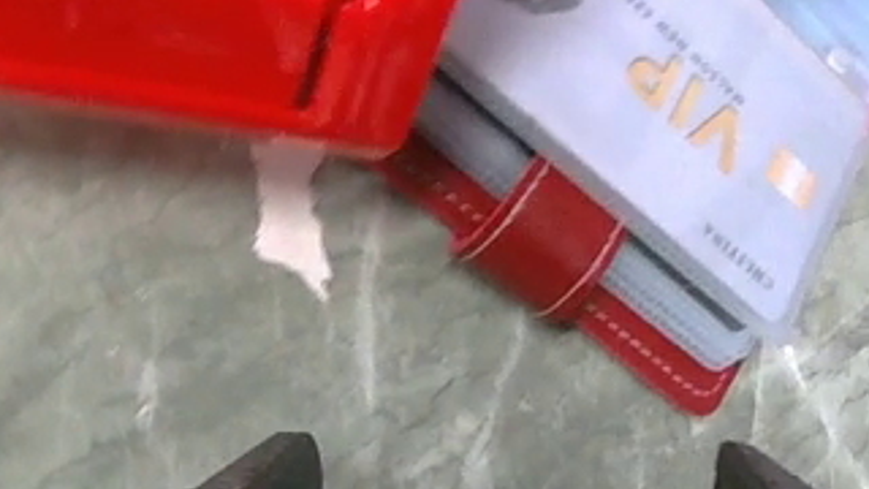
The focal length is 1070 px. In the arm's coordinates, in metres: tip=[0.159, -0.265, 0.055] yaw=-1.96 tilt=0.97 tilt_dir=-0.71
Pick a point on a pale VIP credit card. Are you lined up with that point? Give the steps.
Pale VIP credit card: at (601, 31)
Going straight down, the gripper lands at: (430, 442)
Gap right in the image ≈ 0.024 m
Gap up in the image ≈ 0.071 m
Image right, in the arm's axes = (cos(yaw), sin(yaw)) = (cos(-1.96), sin(-1.96)) = (-0.379, -0.925)
Image up, in the arm's axes = (-sin(yaw), cos(yaw)) = (0.925, -0.379)
Move = gap right * image right + gap up * image up = 0.024 * (-0.379, -0.925) + 0.071 * (0.925, -0.379) = (0.057, -0.049) m
Target = tip + move = (0.159, -0.265) + (0.057, -0.049) = (0.216, -0.314) m
Distance to move = sqrt(0.057^2 + (-0.049)^2) = 0.075 m
Lined up (within 0.02 m)? 0.075 >= 0.02, so no
